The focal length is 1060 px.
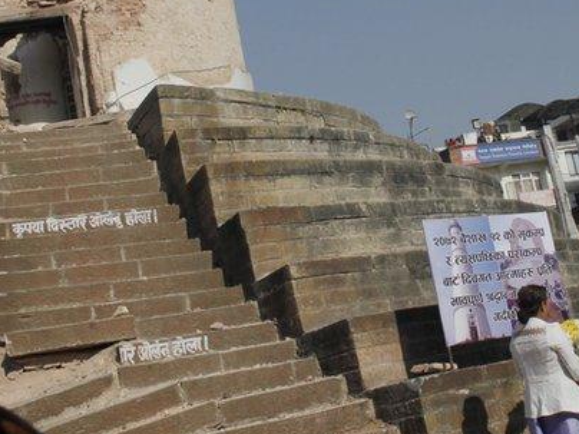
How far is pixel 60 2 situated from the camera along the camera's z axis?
16.8m

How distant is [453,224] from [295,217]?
2.21m

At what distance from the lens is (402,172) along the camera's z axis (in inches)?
495

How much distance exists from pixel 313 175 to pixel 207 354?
3462mm

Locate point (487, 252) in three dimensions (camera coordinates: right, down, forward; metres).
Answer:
(1.61, 0.29, 8.58)

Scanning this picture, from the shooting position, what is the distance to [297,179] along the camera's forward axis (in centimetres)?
1137

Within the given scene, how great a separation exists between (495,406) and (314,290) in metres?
2.20

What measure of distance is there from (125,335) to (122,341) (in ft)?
0.22

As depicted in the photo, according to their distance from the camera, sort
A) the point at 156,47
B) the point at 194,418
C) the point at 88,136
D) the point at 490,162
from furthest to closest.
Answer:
the point at 490,162 > the point at 156,47 > the point at 88,136 > the point at 194,418

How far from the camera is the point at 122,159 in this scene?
12.6 meters

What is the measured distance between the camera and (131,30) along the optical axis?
1635cm

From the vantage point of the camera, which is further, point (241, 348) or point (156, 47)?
point (156, 47)

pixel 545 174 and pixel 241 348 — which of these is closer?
pixel 241 348

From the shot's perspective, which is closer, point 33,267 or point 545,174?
point 33,267

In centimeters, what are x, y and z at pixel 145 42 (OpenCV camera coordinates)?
(-221, -269, 1635)

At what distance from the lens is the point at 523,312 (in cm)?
695

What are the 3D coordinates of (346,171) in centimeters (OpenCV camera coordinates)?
(63, -51, 1186)

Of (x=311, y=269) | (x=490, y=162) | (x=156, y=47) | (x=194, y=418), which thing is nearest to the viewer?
(x=194, y=418)

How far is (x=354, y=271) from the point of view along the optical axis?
9.45 metres

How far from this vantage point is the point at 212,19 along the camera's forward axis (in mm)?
17217

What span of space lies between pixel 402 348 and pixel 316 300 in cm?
99

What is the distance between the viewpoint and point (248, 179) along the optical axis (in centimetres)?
1101

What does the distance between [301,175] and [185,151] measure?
1.31 metres
